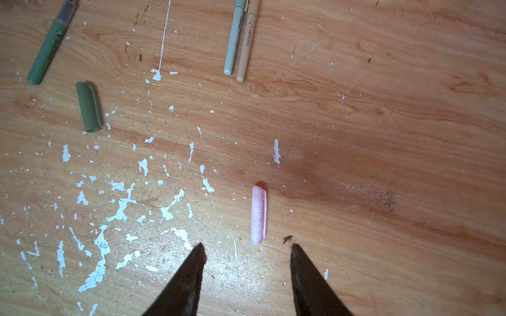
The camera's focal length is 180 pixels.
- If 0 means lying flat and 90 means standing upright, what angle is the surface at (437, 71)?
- 0°
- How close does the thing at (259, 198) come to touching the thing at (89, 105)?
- 19.5 cm
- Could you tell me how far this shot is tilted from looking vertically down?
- 5°
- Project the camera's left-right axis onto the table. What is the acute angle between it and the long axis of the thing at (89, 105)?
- 74°
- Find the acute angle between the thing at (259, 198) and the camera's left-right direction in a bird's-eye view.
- 88°
